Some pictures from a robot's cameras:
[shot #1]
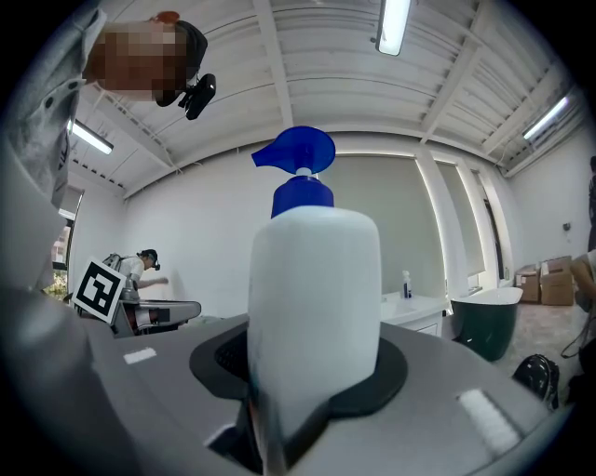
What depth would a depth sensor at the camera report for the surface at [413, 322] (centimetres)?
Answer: Roughly 60 cm.
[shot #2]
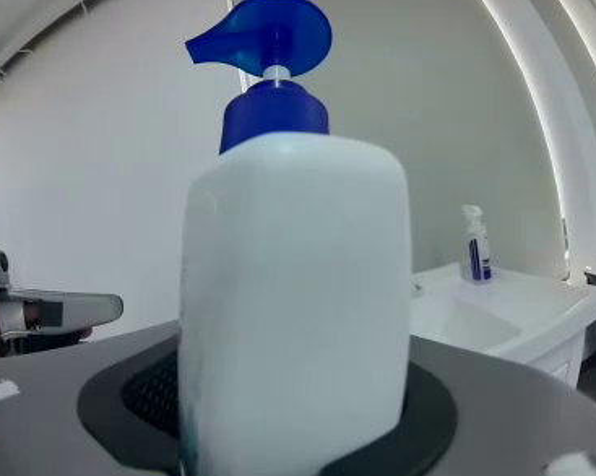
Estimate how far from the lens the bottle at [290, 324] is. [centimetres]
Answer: It's 5 cm away.
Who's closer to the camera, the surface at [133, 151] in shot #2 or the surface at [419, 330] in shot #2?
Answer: It's the surface at [419, 330] in shot #2.
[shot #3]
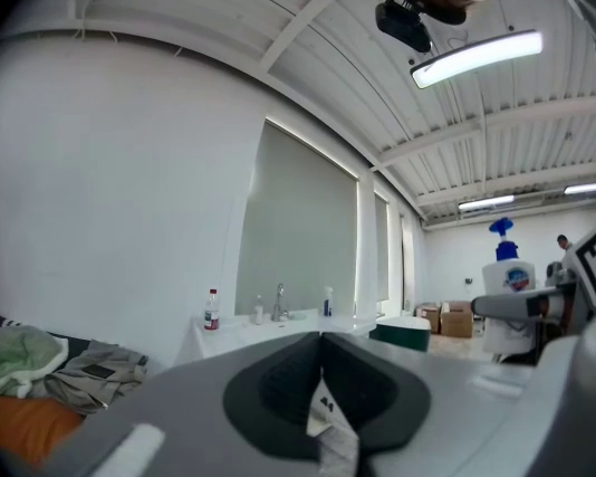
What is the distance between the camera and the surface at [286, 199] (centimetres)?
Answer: 147 cm or so.
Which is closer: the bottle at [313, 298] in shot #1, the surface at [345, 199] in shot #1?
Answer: That's the bottle at [313, 298] in shot #1.
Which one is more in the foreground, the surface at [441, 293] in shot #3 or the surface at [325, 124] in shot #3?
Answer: Looks like the surface at [325, 124] in shot #3.
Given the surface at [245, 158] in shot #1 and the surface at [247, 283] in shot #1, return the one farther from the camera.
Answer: The surface at [245, 158] in shot #1 is the farther one.
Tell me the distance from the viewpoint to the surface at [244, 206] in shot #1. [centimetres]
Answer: Close to 140 cm.
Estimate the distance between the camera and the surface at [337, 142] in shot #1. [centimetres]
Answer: The surface at [337, 142] in shot #1 sits about 146 cm away.
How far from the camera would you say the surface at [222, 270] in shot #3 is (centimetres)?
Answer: Around 93 cm.
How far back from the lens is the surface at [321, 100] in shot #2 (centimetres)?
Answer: Its depth is about 94 cm.
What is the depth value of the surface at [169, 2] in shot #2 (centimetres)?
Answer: That's 78 cm.
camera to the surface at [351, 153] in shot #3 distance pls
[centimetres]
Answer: 195 cm from the camera.
